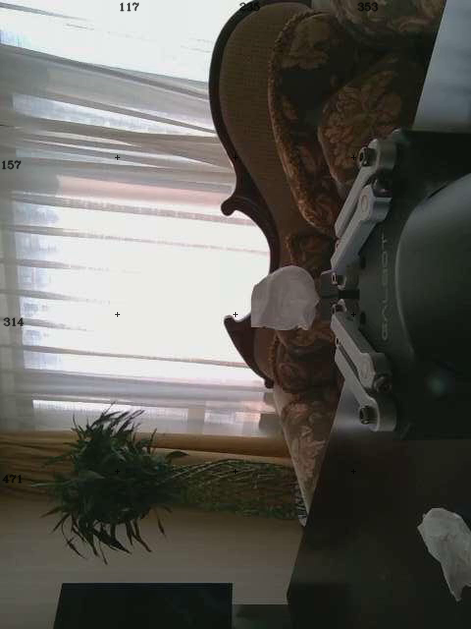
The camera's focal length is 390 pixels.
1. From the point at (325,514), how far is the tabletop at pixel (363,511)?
Approx. 0.15 metres
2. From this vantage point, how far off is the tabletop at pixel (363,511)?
Approx. 0.53 metres
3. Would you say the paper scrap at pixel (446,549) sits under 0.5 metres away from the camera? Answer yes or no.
Yes
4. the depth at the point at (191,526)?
Approx. 2.74 metres
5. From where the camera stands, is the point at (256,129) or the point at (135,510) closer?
The point at (256,129)
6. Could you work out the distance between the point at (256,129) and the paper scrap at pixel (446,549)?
Approx. 1.54 metres
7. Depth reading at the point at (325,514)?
Approx. 0.66 metres
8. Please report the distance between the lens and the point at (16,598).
Approx. 2.18 metres
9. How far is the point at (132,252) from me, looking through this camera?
Approx. 2.32 metres
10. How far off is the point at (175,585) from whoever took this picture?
Approx. 2.10 metres
